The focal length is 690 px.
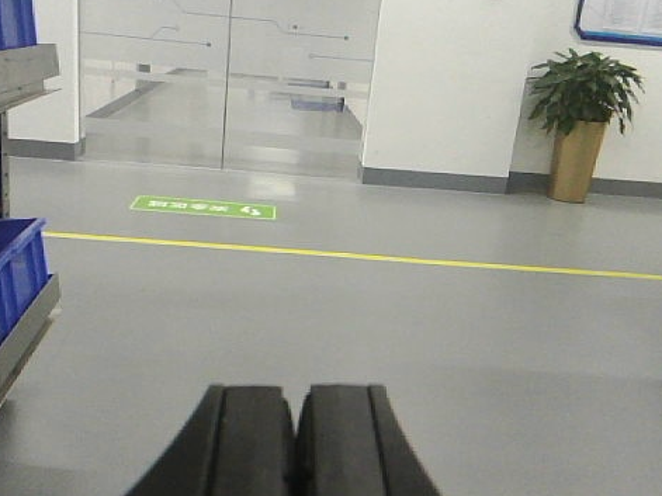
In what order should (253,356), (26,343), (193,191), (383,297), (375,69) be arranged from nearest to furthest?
(26,343) → (253,356) → (383,297) → (193,191) → (375,69)

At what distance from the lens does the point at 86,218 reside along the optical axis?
3226 millimetres

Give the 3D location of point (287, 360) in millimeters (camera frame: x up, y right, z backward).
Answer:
(-345, -132, -2115)

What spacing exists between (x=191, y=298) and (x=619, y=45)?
11.415ft

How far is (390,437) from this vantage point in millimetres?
106

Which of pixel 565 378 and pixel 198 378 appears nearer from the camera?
pixel 198 378

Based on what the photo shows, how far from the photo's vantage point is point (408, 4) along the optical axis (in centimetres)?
418.2

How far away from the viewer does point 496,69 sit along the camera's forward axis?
4.336 m

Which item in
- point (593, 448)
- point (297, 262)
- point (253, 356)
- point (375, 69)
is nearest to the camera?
point (593, 448)

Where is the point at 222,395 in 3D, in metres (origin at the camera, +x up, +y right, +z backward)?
(-0.026, -0.019, -0.121)

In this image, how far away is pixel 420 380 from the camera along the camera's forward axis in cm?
209.3

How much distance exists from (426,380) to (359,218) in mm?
1691

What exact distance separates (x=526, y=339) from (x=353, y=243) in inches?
40.94

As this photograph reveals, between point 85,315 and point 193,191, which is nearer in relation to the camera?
point 85,315

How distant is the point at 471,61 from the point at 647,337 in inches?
90.10

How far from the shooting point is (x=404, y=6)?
13.726 ft

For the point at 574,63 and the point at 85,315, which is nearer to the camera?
the point at 85,315

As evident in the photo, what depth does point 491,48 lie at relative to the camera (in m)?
4.296

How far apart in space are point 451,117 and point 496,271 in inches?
63.17

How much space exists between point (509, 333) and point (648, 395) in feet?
1.567

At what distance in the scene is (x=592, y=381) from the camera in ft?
7.270

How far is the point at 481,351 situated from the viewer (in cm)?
231.7

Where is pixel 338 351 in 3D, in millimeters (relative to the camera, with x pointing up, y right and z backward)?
(-331, 24, -2203)
